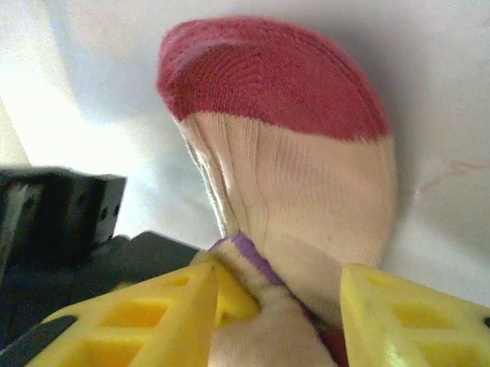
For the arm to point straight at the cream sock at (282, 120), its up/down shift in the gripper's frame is 3 centimetres up.
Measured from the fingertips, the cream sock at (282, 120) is 5 centimetres away.
